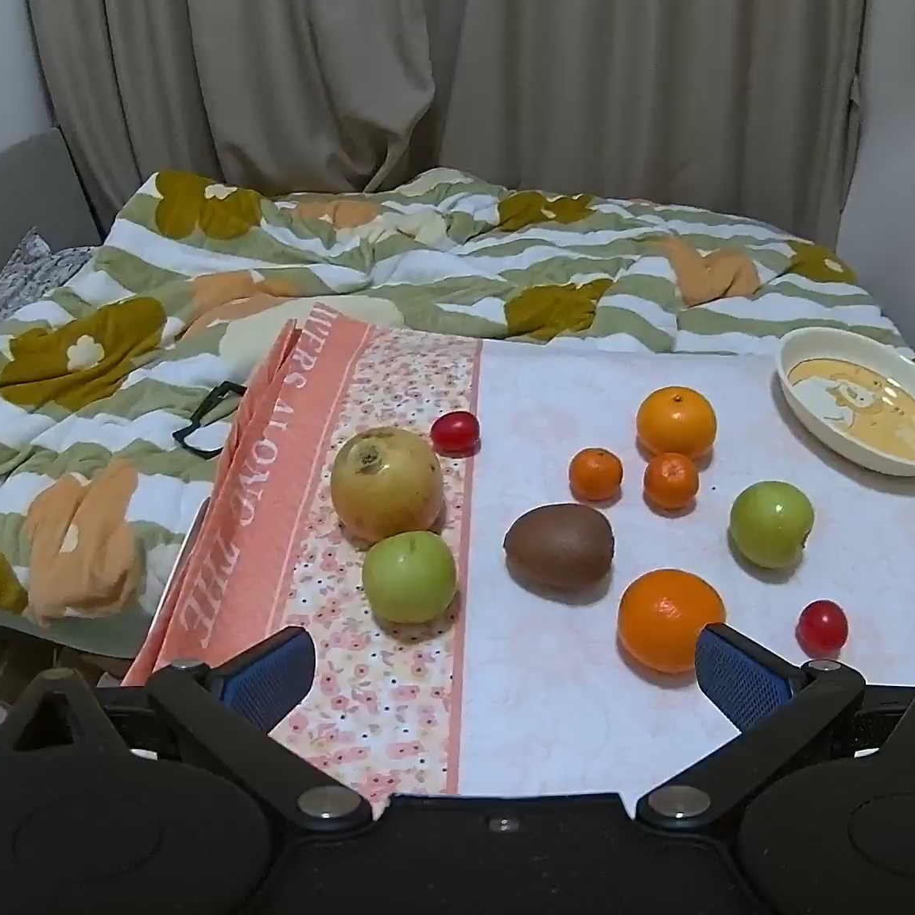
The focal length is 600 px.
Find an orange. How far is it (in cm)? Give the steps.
Pixel: (664, 607)
Opposite edges: (638, 661), (694, 575)
Apparent size = sqrt((694 - 638)**2 + (661 - 575)**2) = 103 px
Real size ~ 5.5 cm
Depth = focal length * real size / apparent size = 600 * 5.5 / 103 = 32.0 cm
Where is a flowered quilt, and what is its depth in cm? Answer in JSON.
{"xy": [33, 485], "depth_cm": 65.3}
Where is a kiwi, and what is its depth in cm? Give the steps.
Pixel: (554, 546)
Opposite edges: (503, 546), (613, 546)
Apparent size = 613 - 503 = 110 px
Real size ~ 6.3 cm
Depth = focal length * real size / apparent size = 600 * 6.3 / 110 = 34.4 cm
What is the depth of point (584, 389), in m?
0.486
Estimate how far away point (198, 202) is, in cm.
96.7
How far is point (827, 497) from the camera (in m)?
0.407
